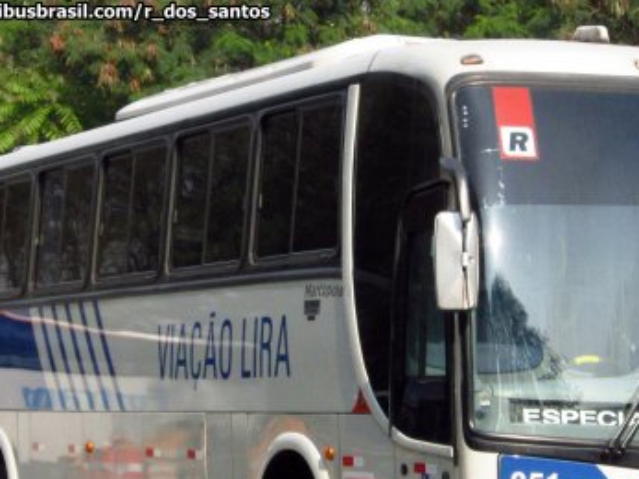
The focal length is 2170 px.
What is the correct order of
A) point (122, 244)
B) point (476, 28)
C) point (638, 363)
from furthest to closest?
point (476, 28), point (122, 244), point (638, 363)

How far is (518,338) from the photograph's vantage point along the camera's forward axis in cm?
1089

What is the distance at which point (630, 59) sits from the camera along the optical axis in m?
11.9

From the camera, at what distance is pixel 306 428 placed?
41.7 ft

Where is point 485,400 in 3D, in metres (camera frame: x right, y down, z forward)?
(0.83, 0.80, 10.81)

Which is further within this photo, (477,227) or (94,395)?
(94,395)

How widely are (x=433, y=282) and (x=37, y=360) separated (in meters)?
6.49

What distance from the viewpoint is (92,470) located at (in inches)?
633

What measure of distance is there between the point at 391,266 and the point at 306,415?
1.42 meters

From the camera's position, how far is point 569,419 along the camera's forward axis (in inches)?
427

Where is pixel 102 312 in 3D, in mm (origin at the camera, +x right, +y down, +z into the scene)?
(-1571, 527, 15794)

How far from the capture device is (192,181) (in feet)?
48.1

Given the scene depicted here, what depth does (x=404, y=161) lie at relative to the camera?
11787 millimetres

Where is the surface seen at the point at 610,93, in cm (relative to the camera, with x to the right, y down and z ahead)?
(156, -79, 1164)

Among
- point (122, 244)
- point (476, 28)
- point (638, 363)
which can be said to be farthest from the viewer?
point (476, 28)

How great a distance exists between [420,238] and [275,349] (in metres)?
1.97

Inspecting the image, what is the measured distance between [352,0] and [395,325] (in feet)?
54.4

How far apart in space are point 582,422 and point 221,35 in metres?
16.7

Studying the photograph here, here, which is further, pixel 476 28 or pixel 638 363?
pixel 476 28

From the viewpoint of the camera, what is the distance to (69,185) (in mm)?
16936

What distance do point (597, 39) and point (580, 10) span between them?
1332 cm

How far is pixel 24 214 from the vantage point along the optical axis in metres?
17.9

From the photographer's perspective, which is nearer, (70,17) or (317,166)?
(317,166)
